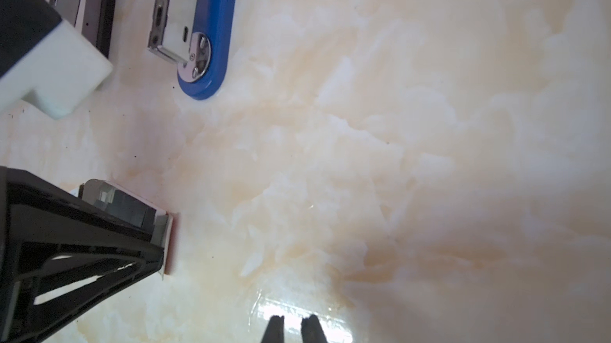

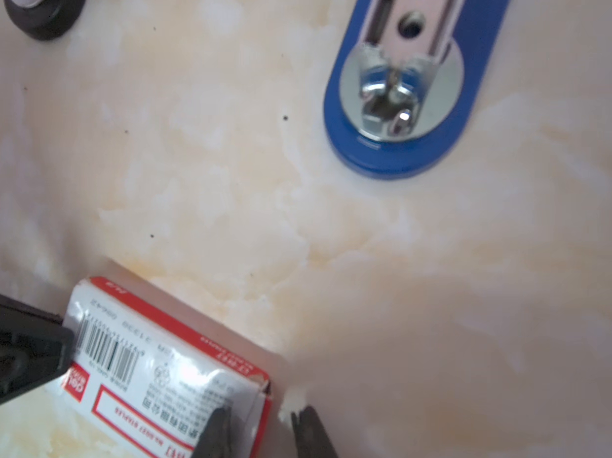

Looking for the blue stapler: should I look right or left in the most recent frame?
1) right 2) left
1
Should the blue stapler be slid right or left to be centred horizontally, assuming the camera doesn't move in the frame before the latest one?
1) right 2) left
1
